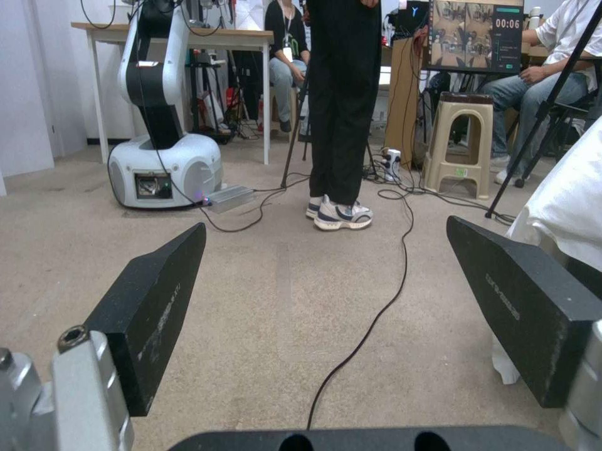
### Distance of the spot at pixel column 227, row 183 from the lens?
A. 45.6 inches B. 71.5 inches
B. 71.5 inches

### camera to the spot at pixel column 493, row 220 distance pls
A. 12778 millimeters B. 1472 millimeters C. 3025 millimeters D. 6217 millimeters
B. 1472 millimeters

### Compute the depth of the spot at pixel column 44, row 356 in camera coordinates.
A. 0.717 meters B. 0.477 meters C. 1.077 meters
A. 0.717 meters

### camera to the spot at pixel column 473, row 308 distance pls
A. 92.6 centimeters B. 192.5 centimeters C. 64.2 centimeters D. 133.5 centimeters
A. 92.6 centimeters

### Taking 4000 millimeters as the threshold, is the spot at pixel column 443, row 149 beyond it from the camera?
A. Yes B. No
B. No

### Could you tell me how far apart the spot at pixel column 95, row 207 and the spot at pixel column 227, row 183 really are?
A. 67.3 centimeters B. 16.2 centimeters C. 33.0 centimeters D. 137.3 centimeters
A. 67.3 centimeters

